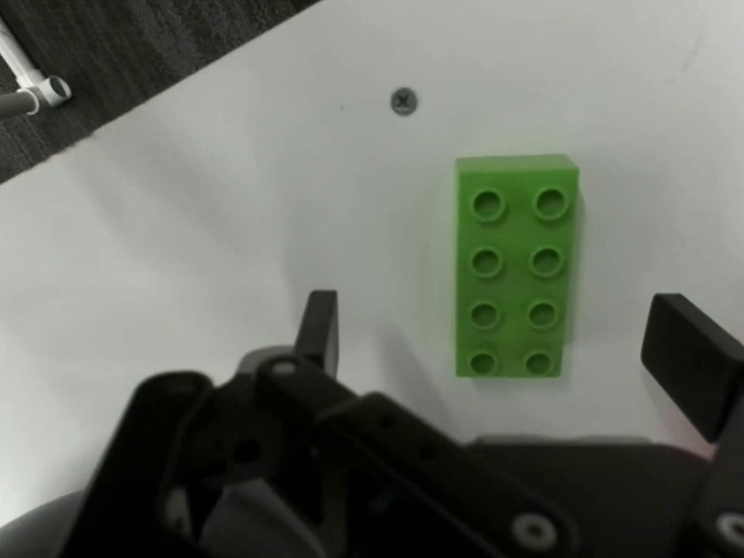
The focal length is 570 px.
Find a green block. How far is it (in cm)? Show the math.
Pixel: (518, 272)
Edge pixels: (456, 266), (576, 267)
Apparent span = sqrt((576 - 456)**2 + (267 - 266)**2) = 120 px
Physical span ~ 3.4 cm
Depth = focal length * physical span / apparent span = 570 * 3.4 / 120 = 16.1 cm
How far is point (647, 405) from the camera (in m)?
0.194
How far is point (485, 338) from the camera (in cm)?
17.6
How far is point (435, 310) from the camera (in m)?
0.188
